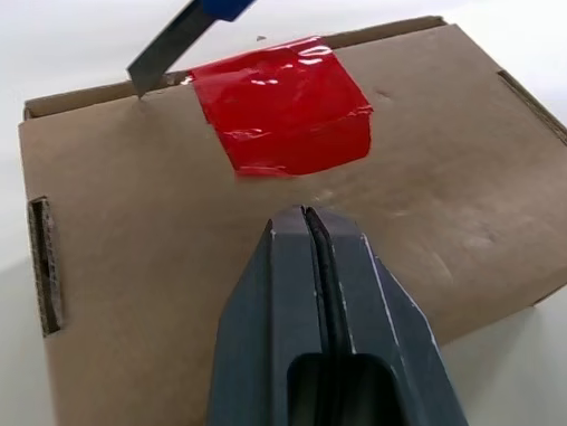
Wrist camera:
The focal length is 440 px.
Which of point <428, 340> and the red tape near <280, 120> is at the greater distance from the camera? the red tape near <280, 120>
Does the box near <453, 205> lie beyond 200 millimetres of the camera? (Y/N) N
How far does point <359, 130> lie from the point of view of this shot? Measure in mm. No need to be exact. Don't use digits. one hundred twenty-nine millimetres
Roughly how far is the red tape near <280, 120> from the box near <453, 205> in the actual scene? Measure in mm. No need to be exact. Don't use digits. fifty-three millimetres
